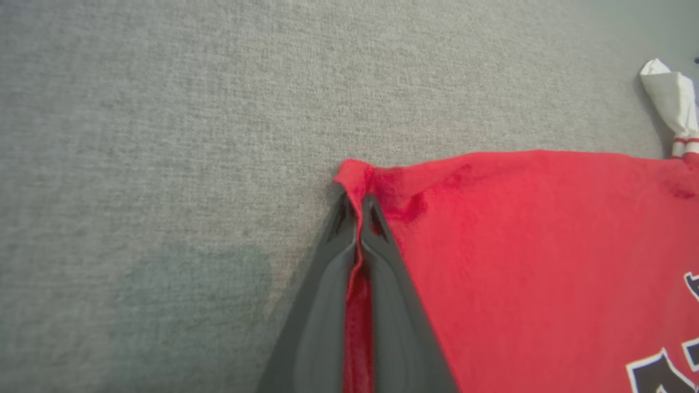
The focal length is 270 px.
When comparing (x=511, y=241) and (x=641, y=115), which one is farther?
(x=641, y=115)

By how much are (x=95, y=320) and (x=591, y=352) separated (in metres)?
0.175

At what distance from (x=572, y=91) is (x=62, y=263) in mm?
248

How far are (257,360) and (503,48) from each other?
0.188 m

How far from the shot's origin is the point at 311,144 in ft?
0.310

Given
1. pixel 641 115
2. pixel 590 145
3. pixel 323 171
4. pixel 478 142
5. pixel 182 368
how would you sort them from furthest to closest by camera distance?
pixel 641 115 > pixel 590 145 > pixel 478 142 > pixel 323 171 > pixel 182 368

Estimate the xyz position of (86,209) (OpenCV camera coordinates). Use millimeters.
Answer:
(-71, 6, 69)

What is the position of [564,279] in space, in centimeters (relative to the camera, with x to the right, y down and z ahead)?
(9.3, 4.0, 11.2)

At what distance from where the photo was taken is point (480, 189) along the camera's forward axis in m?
0.113

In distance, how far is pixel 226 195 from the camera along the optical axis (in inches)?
3.19

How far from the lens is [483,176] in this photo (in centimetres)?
11.5

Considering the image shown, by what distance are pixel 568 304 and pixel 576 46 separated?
0.618 ft

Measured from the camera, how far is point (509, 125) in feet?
0.428

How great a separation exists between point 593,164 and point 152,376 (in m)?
0.207

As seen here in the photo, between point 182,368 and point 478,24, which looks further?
point 478,24

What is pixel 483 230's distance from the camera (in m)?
0.107

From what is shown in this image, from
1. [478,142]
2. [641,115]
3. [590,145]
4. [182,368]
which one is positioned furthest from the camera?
[641,115]

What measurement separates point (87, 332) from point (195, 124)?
0.062 metres

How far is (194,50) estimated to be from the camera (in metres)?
0.090

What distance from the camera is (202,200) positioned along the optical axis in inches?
3.10

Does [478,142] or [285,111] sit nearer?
[285,111]

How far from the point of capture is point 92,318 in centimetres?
6.3

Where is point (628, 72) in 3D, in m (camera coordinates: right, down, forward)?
(0.234, -0.095, 0.208)
